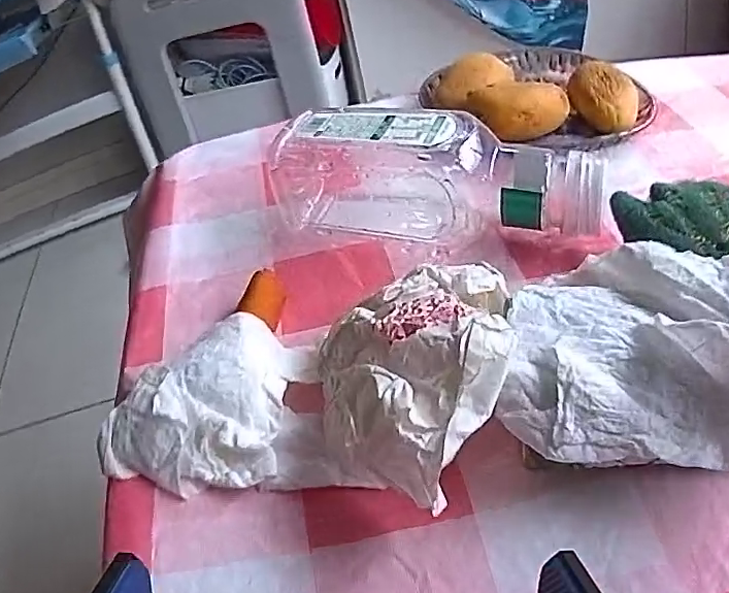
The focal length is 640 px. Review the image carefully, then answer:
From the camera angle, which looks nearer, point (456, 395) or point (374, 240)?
point (456, 395)

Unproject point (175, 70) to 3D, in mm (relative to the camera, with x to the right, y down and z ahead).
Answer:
(-355, -447, 1143)

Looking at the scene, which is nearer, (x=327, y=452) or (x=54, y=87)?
(x=327, y=452)

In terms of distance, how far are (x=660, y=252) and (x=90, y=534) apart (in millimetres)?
756

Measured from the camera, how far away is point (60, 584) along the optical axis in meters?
0.666

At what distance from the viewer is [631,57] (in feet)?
4.312

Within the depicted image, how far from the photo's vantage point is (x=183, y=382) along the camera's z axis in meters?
0.241

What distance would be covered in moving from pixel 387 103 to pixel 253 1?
722mm

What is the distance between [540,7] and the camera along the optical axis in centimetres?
113.8

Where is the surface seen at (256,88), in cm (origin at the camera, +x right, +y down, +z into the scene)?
(-19.8, -39.7, 114.6)

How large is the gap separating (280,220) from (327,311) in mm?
86

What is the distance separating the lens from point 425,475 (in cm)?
17.0

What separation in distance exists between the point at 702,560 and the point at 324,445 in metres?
0.139

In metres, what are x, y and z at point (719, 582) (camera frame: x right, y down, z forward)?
(0.114, 0.085, 0.164)

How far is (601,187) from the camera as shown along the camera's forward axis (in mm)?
267

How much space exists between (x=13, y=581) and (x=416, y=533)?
28.69 inches

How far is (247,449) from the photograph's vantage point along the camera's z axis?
0.222m

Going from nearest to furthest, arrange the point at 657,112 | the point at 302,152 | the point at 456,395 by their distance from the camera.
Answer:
1. the point at 456,395
2. the point at 302,152
3. the point at 657,112

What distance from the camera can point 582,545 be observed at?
184 millimetres

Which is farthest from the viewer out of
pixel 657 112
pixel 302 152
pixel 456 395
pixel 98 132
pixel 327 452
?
pixel 98 132

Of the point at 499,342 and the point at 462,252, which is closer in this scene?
the point at 499,342

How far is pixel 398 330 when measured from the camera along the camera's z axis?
8.11 inches

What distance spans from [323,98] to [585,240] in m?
0.934
